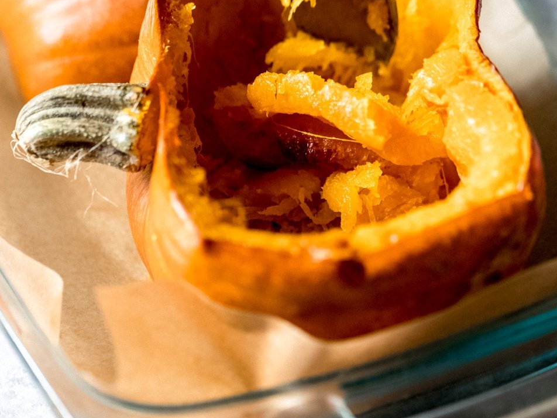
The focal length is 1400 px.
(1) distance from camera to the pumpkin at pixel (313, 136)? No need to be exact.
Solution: 515 millimeters
